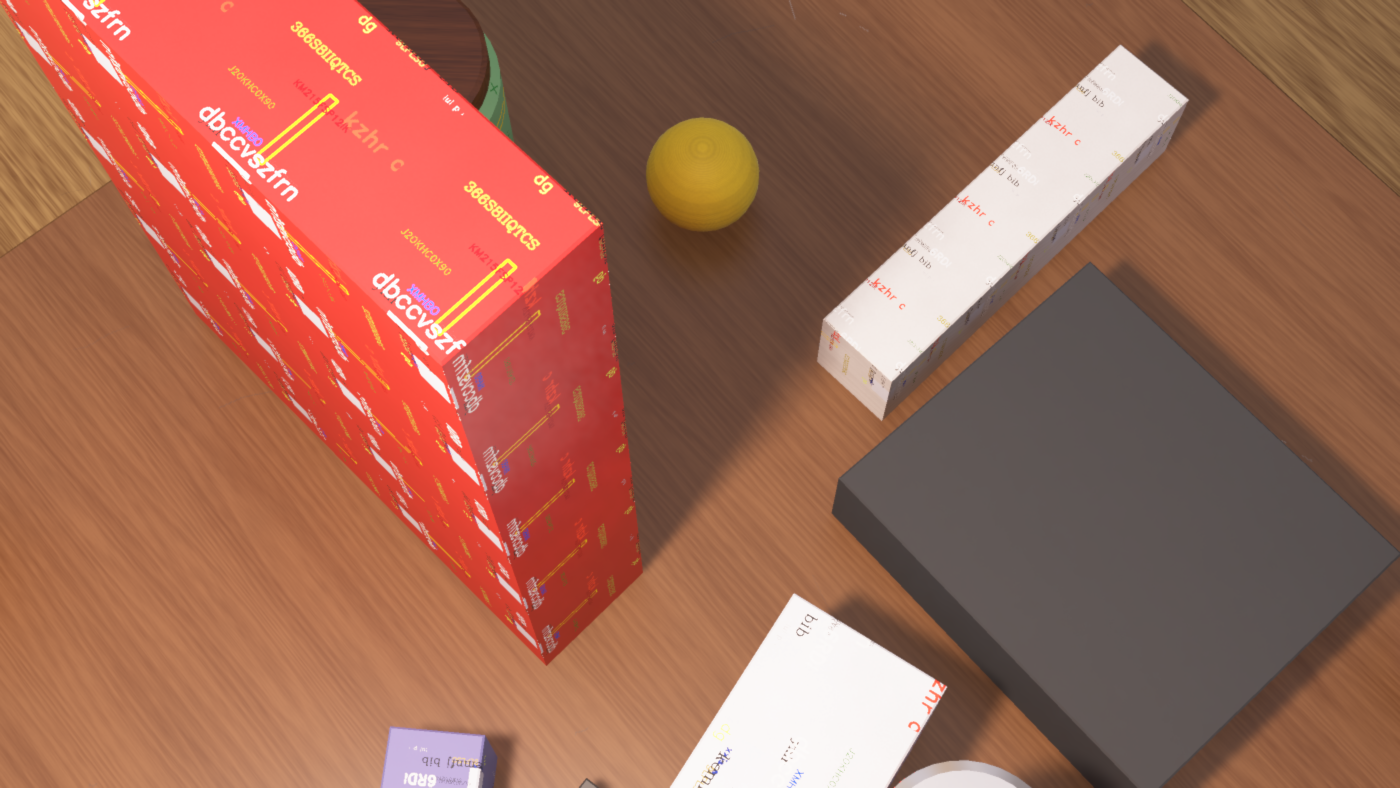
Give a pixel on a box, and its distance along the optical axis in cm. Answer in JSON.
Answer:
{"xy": [376, 275], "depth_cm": 46.3}

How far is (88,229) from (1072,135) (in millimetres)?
428

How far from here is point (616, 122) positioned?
0.843 meters

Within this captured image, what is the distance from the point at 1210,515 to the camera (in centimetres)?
72.6

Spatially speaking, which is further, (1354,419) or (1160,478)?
(1354,419)

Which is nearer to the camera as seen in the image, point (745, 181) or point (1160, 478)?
point (1160, 478)

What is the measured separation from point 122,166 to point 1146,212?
0.435 m

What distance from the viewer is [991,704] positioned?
2.449 feet

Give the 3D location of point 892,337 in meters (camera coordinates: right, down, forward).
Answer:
(0.077, -0.023, 0.754)

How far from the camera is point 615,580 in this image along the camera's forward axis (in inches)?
29.10

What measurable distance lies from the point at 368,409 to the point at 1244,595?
0.340 metres

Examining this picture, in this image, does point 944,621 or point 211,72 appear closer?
point 211,72

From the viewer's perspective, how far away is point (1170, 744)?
69.4cm

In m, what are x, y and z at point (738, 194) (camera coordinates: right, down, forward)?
(0.016, -0.084, 0.789)

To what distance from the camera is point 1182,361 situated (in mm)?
749

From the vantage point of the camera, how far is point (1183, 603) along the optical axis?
2.340ft

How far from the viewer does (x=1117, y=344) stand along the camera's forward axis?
0.752m

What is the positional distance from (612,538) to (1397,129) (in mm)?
1283
